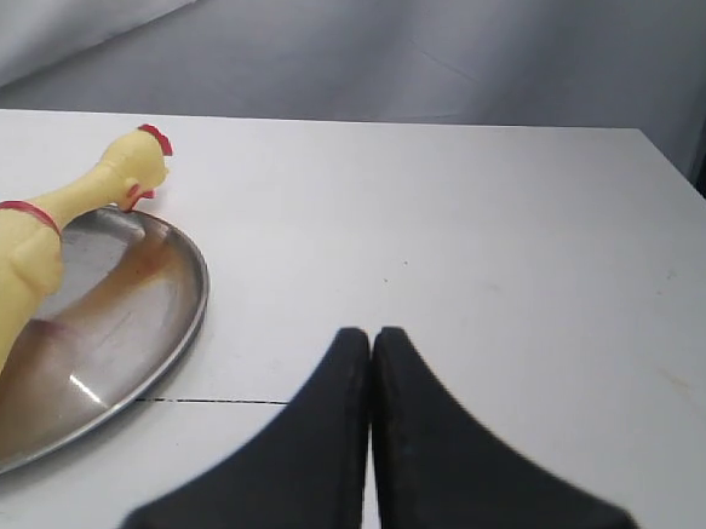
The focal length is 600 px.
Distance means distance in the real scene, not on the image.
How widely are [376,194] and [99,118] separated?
35.6cm

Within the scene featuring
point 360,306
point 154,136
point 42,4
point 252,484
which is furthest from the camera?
point 42,4

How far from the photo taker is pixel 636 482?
31.6cm

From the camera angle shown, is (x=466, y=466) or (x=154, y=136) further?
(x=154, y=136)

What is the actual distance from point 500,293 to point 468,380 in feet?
0.317

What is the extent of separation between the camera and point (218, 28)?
0.907m

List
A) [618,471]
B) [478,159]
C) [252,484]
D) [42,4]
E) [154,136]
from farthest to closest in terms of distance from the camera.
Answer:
[42,4] → [478,159] → [154,136] → [618,471] → [252,484]

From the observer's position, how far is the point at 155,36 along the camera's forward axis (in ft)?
2.990

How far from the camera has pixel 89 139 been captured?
641mm

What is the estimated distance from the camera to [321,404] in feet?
0.282

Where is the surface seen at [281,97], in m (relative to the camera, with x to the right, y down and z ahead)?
(-0.119, -0.278, 0.984)

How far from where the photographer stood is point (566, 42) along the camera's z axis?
930 mm

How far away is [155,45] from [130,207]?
53.8 cm

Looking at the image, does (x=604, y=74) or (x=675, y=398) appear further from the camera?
(x=604, y=74)

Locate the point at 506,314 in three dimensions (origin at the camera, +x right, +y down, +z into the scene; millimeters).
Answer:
(109, 35, 423)

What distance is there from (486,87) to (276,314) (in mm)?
704

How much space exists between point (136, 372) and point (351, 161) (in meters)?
0.331

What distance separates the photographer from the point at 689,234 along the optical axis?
52.0 centimetres

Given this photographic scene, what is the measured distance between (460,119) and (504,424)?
754mm

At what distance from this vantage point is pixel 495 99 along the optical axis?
38.94 inches

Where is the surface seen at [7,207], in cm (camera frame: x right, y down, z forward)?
(-21.2, -3.5, 37.2)

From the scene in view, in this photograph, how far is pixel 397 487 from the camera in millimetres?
66

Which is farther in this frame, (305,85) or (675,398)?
(305,85)
